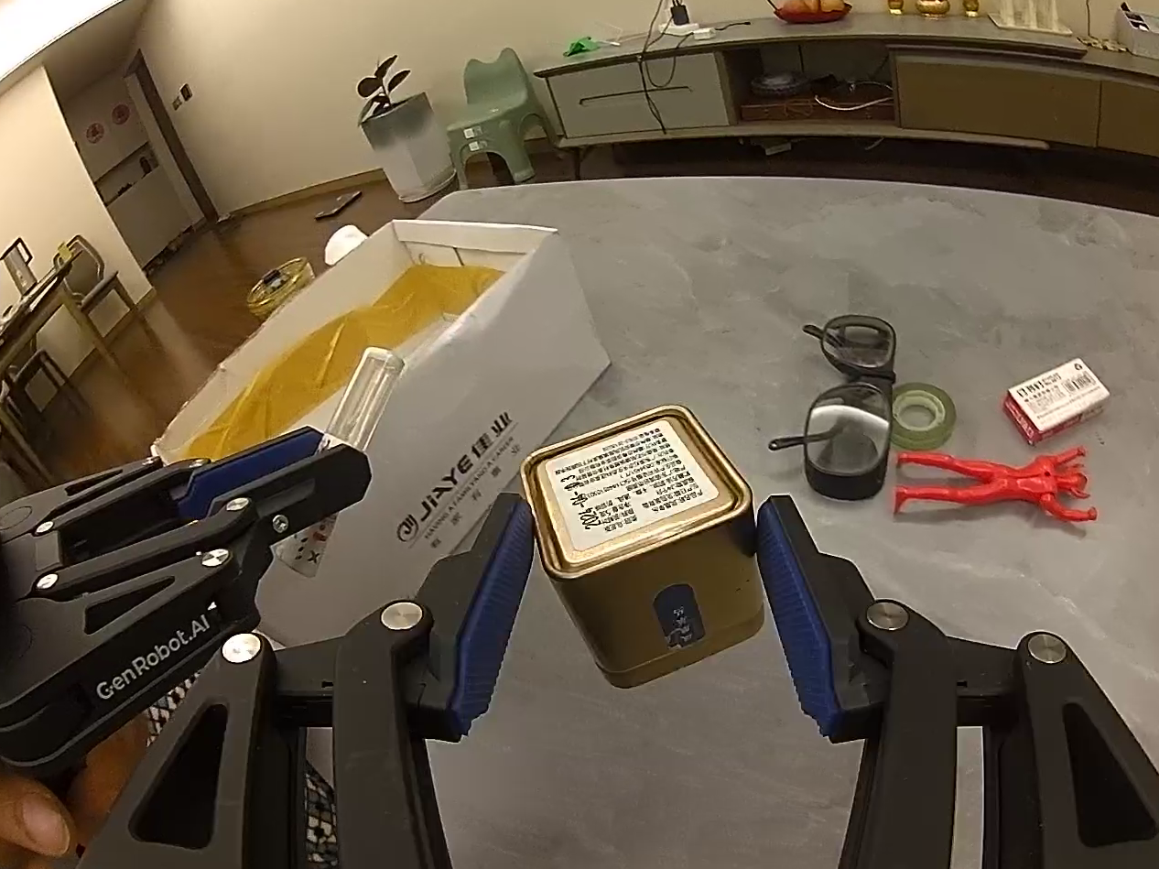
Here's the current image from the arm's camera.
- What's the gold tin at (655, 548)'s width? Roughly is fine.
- about 4 cm
